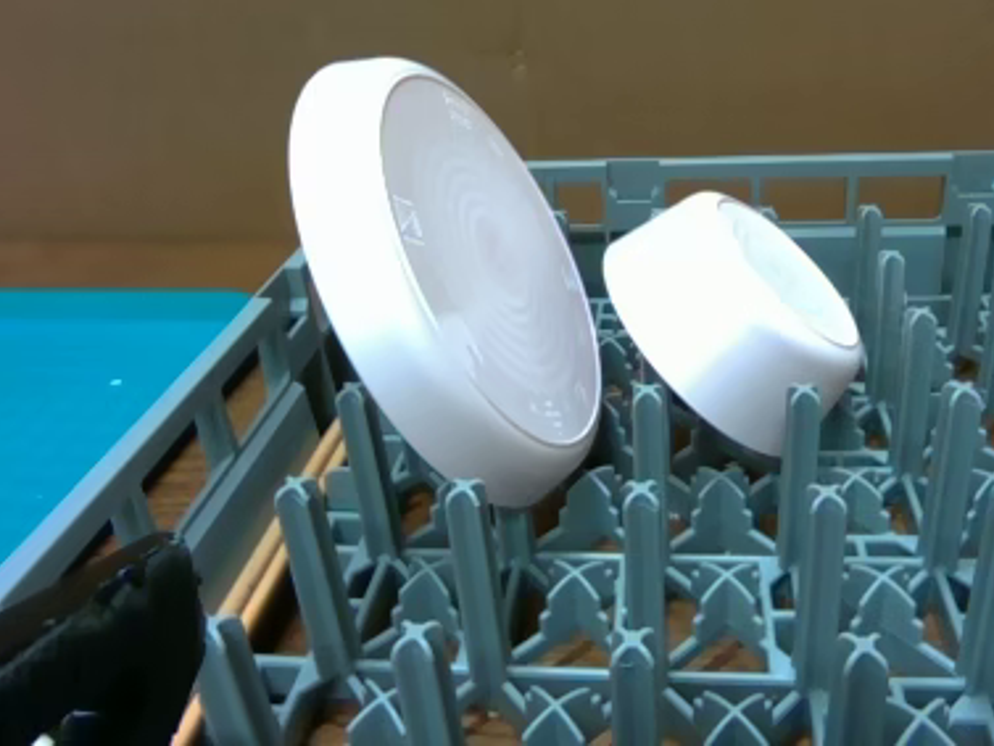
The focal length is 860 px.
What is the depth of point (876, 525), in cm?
33.3
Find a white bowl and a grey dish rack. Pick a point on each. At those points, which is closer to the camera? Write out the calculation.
White bowl: pixel (433, 241), depth ≈ 28.6 cm
Grey dish rack: pixel (831, 552), depth ≈ 24.5 cm
Depths: 24.5 < 28.6
Closer to the camera: grey dish rack
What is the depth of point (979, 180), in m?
0.46
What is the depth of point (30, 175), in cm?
67.6
